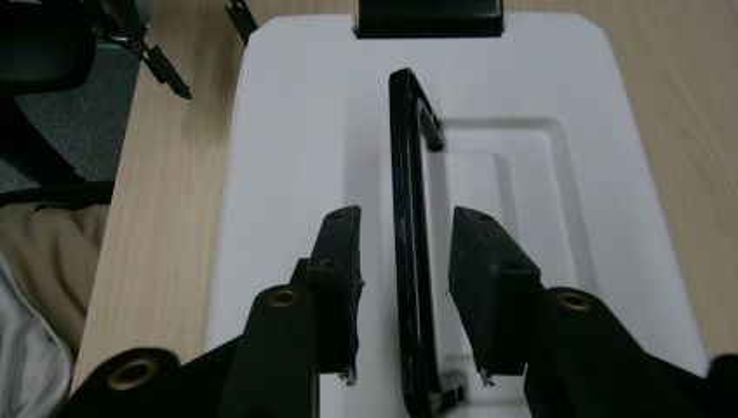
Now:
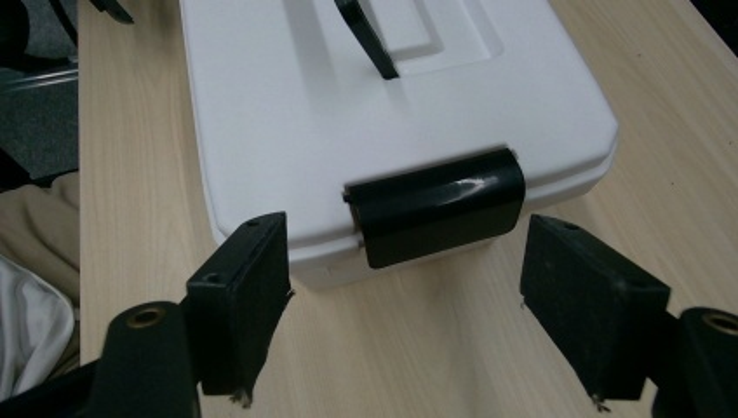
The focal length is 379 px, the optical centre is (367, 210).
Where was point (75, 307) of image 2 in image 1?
[73, 361]
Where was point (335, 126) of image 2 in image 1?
out of view
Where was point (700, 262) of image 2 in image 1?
out of view
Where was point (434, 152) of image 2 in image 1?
out of view
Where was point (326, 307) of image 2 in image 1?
out of view
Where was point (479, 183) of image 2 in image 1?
out of view
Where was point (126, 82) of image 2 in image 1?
[171, 149]
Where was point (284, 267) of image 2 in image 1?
on the gripper
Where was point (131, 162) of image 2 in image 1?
[155, 248]
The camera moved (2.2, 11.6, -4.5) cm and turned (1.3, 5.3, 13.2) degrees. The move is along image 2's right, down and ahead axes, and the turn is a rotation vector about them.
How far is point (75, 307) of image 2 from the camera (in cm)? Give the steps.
In image 1: (73, 361)
Lens distortion: small
Without the rotation = (73, 361) rotated by (-1.3, -5.3, -13.2) degrees = (57, 457)
Parallax in y = 457 - 307 = 150 px
Pixels from centre = 457 - 210 = 247 px
Depth = (focal length · move down - pixels from centre · move ahead) / parallax = (379 · 11.6 - 247 · (-4.5)) / 150 = (4396.4 - (-1111.5)) / 150 = 5507.9 / 150 = 36.7 cm
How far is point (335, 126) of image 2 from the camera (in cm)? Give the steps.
In image 1: out of view, so can't triangulate
Estimated depth ≈ 16.0 cm
